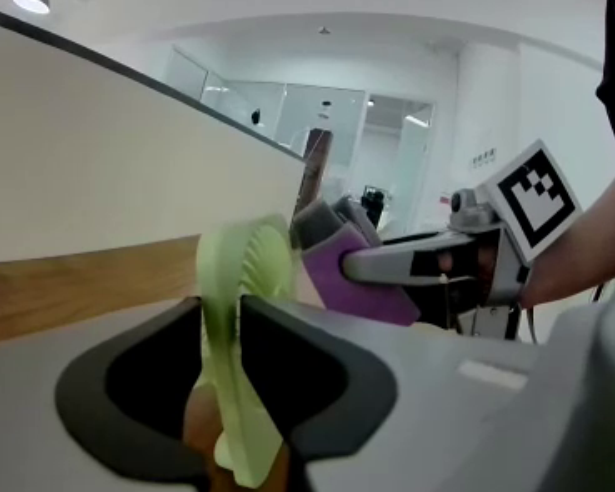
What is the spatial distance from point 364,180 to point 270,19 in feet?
12.468

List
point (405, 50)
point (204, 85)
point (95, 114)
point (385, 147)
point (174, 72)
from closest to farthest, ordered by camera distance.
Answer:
point (95, 114)
point (174, 72)
point (405, 50)
point (204, 85)
point (385, 147)

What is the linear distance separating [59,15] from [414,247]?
21.343 ft

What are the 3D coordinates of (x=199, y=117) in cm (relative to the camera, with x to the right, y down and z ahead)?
(-19.1, -23.4, 38.9)

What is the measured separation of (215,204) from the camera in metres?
0.552

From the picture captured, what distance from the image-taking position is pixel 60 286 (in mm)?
192

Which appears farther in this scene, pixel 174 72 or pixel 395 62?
pixel 395 62

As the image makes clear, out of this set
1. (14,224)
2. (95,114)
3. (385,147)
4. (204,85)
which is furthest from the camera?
(385,147)

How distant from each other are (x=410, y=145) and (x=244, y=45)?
3.283 metres

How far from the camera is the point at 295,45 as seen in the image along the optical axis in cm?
327.6

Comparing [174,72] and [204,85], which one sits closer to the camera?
[174,72]

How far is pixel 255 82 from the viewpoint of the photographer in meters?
3.661

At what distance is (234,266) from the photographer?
11.8cm

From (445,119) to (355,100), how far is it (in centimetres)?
128.9

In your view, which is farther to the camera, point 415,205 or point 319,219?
point 415,205

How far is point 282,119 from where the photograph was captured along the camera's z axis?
370.6 centimetres

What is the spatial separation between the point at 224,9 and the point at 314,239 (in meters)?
2.714

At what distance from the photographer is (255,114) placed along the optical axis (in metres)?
3.753

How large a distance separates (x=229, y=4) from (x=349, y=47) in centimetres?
219.1

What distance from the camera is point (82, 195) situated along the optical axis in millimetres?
232

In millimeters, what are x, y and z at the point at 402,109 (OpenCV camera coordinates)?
(1660, -2083, 3780)

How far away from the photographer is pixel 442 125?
10.434 feet

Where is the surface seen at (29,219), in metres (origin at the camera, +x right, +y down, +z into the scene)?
(-0.305, -0.008, 0.173)
